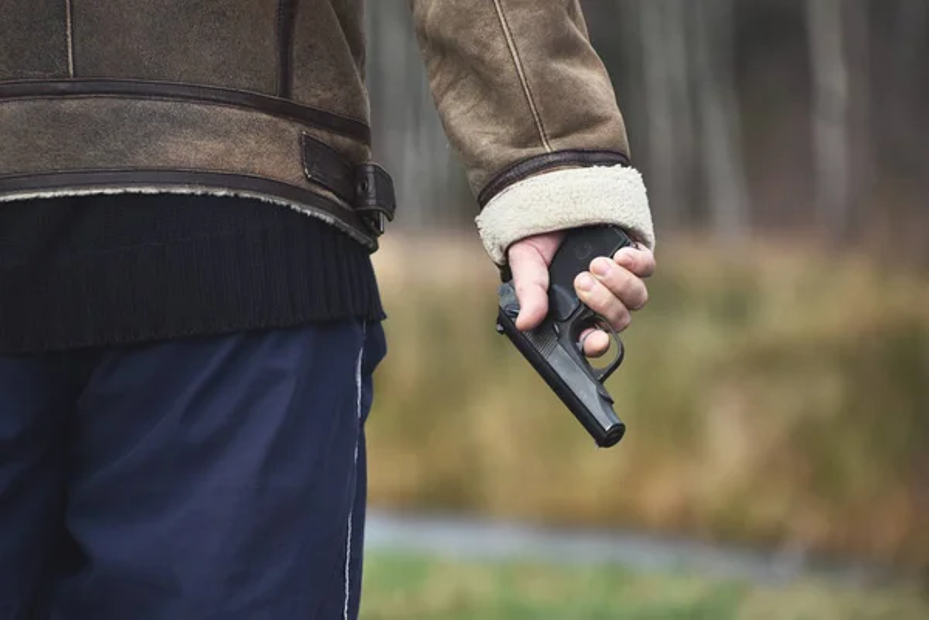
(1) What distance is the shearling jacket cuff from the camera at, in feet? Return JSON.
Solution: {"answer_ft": 5.8}
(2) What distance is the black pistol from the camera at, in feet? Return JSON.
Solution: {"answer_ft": 5.8}
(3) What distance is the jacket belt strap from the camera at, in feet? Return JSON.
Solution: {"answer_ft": 5.9}
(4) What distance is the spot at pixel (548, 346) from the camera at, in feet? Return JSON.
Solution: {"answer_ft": 5.9}
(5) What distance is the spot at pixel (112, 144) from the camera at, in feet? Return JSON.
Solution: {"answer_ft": 5.5}
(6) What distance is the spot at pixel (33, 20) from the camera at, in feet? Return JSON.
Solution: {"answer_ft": 5.5}
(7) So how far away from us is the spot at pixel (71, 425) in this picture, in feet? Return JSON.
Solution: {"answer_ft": 5.6}
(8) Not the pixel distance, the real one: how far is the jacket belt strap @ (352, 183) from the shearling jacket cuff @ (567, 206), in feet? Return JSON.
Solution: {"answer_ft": 0.6}
